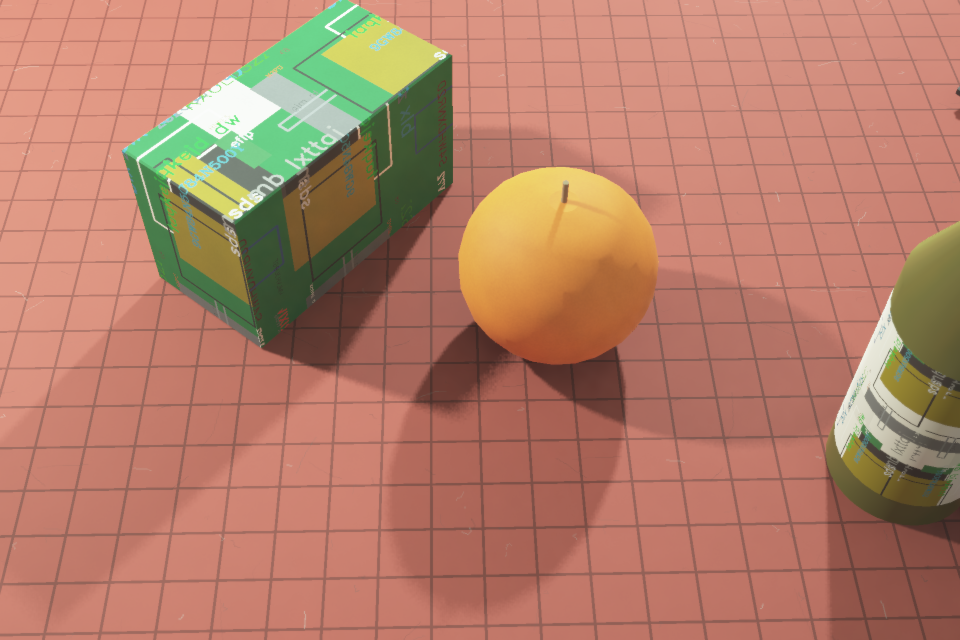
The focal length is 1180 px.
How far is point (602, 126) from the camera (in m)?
0.60
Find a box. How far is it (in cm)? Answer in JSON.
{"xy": [296, 167], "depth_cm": 46.9}
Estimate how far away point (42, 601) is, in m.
0.44
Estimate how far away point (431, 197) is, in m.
0.57
